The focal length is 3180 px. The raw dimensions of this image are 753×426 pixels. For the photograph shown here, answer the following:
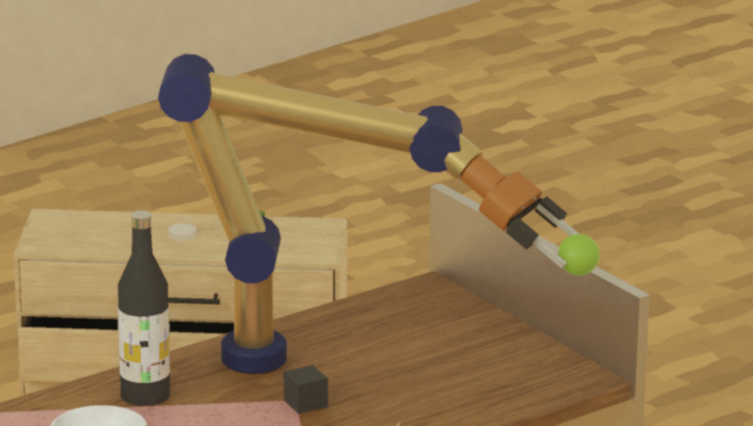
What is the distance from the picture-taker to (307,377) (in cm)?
480.0

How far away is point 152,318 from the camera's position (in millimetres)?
4763

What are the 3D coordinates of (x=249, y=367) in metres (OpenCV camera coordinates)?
(-0.197, 0.240, 4.913)

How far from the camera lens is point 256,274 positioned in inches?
191.24

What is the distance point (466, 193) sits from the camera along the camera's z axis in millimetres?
7582

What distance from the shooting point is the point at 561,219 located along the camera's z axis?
4894mm

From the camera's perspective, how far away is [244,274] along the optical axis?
485.9 centimetres

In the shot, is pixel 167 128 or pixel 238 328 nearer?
pixel 238 328

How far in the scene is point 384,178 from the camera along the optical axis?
7.656m

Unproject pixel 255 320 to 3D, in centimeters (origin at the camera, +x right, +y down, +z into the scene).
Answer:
(-18.7, 16.7, 490.4)

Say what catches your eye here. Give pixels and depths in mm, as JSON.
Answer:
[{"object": "block", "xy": [305, 389], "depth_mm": 4788}]

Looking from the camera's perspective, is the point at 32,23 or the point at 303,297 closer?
the point at 303,297

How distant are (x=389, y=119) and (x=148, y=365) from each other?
20.73 inches

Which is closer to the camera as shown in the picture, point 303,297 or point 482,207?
point 482,207

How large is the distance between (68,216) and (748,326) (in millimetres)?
1695

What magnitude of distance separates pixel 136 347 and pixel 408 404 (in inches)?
16.62

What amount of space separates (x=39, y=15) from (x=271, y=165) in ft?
2.226

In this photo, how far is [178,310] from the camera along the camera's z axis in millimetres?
5841
